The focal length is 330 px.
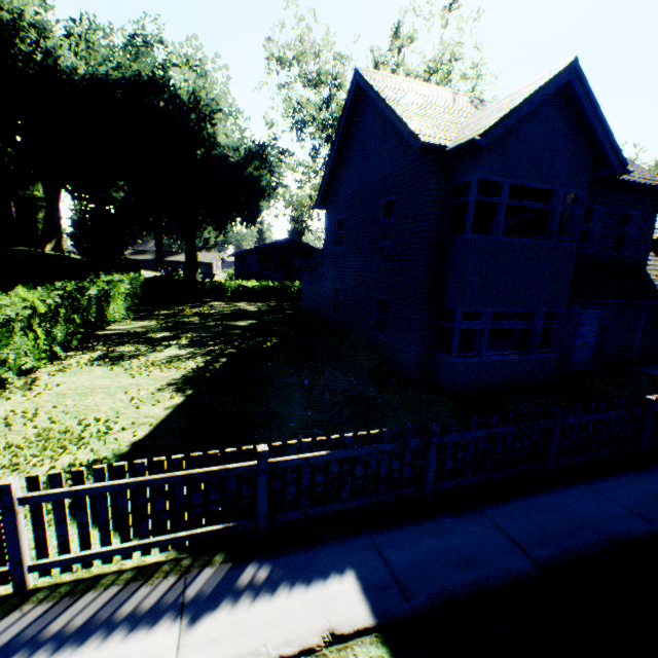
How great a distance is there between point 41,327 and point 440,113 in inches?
589

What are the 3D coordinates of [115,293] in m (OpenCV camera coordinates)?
(-11.66, -1.94, 17.98)

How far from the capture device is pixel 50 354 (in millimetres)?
10695

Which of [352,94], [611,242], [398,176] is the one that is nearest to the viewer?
[398,176]

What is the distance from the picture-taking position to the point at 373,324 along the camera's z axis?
13.2m

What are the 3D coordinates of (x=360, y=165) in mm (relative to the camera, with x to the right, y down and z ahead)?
(1352, -7068, 14180)

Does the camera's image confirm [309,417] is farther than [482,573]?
Yes

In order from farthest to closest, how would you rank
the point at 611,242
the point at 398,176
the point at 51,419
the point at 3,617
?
the point at 611,242 → the point at 398,176 → the point at 51,419 → the point at 3,617

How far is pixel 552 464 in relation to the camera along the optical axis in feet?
19.0

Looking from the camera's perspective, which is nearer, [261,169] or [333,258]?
[333,258]

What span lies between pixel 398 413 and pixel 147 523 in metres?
5.85

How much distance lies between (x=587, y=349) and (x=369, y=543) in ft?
43.2

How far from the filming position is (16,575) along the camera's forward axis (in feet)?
11.2

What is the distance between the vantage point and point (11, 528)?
10.9 ft

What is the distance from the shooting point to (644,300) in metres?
11.6

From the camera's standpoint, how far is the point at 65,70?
92.0 feet

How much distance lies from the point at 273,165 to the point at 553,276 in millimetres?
30253

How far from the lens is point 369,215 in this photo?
13.4 m

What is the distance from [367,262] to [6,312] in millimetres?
11323

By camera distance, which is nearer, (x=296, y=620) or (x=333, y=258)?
(x=296, y=620)

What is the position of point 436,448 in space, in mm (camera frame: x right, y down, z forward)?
(1592, 1775, 4875)

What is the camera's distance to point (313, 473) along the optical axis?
5699 mm

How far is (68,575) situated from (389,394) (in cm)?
738
